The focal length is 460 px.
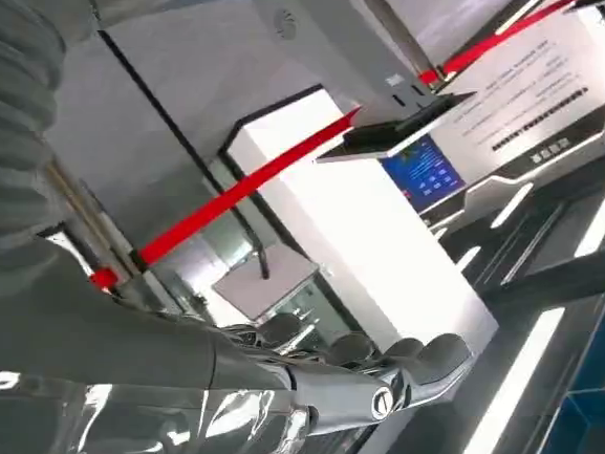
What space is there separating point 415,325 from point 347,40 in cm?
271.8

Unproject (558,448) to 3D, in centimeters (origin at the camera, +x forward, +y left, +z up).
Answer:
(193.8, -118.0, -102.6)

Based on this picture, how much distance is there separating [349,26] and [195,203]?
147.34 inches

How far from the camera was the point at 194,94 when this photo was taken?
2783 mm

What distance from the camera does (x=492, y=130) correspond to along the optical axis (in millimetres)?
7573

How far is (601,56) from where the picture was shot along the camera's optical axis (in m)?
5.975

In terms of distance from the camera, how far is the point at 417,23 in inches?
172.03

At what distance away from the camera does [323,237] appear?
354.9cm

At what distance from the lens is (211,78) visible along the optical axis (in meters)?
2.727

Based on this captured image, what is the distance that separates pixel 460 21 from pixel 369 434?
4863 millimetres

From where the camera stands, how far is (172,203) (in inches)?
171.44

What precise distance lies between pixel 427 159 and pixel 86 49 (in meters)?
7.055

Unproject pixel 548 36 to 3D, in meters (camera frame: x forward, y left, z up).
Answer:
(6.296, -3.616, 2.815)

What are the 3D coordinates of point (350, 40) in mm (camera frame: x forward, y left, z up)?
(1362, -148, 561)

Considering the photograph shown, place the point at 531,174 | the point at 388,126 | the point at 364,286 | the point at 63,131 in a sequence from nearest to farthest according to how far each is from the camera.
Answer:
the point at 388,126, the point at 63,131, the point at 364,286, the point at 531,174

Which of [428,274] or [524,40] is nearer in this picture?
[428,274]

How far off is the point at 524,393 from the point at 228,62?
8.752 feet

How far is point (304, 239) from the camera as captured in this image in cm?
376.8

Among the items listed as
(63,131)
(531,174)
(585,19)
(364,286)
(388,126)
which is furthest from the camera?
(531,174)

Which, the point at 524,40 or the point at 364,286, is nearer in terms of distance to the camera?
the point at 364,286

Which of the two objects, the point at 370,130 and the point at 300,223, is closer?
the point at 370,130

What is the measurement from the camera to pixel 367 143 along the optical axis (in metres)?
1.297

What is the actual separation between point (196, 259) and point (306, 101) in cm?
277.5
